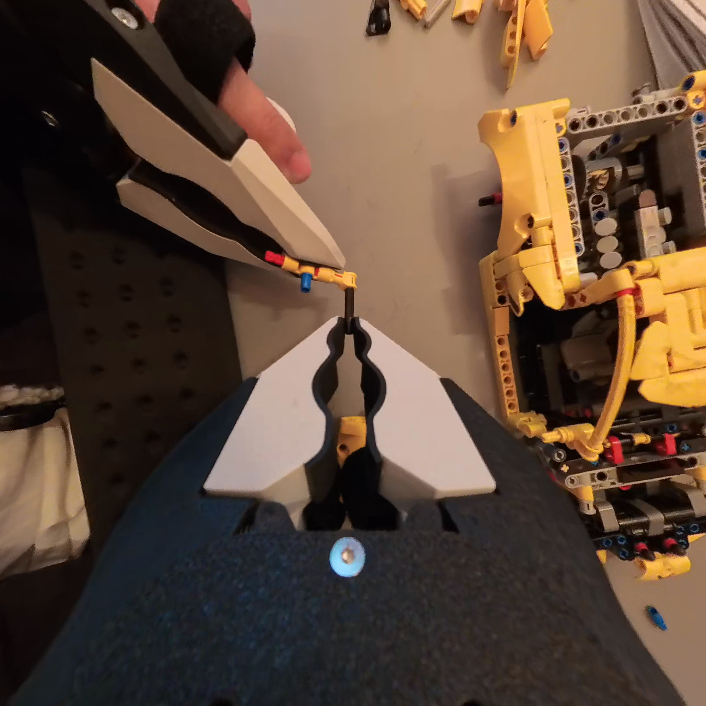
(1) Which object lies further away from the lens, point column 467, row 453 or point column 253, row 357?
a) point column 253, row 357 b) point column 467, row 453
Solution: a)
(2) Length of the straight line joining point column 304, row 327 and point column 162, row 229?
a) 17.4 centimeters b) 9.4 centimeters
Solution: b)
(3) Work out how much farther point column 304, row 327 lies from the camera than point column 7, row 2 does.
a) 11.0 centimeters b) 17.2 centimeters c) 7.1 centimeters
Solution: a)
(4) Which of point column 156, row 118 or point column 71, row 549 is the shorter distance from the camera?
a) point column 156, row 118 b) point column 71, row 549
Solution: a)
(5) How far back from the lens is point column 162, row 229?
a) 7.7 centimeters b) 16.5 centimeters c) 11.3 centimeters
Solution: b)
